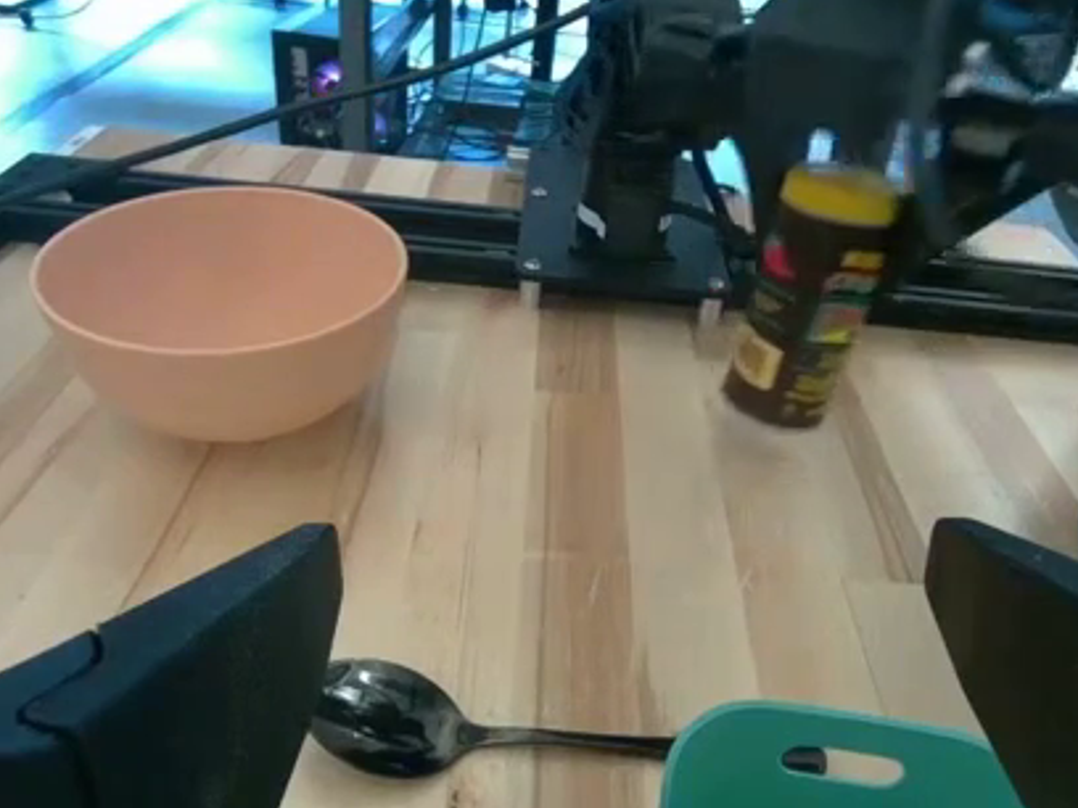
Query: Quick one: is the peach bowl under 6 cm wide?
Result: No.
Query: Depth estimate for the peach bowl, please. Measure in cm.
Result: 41.6 cm.
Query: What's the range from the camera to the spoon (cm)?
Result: 25.8 cm.
